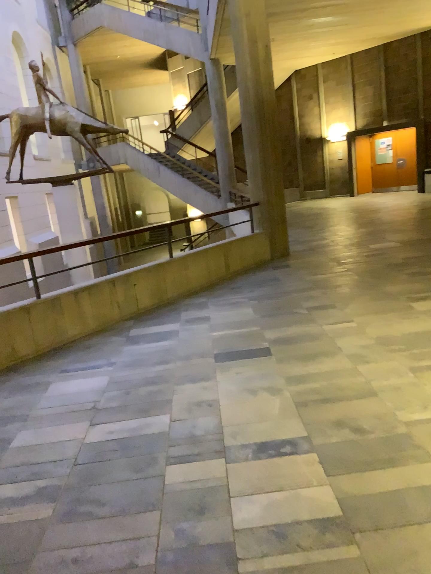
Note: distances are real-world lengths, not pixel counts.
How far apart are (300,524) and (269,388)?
1.24 metres

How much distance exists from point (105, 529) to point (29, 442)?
3.34 ft

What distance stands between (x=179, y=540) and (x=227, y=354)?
194cm

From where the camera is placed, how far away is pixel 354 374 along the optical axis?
314 centimetres

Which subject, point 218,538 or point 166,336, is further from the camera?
point 166,336

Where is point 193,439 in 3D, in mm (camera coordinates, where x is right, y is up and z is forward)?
(-117, -868, 2611)

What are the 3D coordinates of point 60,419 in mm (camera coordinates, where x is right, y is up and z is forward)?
(-974, -878, 3027)

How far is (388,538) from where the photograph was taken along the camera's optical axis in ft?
5.84

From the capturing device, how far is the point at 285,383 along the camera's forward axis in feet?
10.3

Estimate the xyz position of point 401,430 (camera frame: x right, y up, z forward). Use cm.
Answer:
(96, -76, 244)

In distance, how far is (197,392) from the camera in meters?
3.17

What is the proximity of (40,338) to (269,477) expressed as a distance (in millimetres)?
2881

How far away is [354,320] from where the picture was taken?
416 centimetres

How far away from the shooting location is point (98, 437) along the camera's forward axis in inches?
109

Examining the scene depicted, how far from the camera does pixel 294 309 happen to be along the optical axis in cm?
472

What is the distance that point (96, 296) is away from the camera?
4879 millimetres

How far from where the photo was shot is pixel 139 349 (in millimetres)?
4137

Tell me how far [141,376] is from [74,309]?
147 centimetres

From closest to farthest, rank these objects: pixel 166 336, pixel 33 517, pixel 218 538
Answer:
pixel 218 538
pixel 33 517
pixel 166 336

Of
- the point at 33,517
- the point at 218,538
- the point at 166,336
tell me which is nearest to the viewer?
the point at 218,538

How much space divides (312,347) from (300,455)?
143 centimetres

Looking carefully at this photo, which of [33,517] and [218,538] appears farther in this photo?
[33,517]
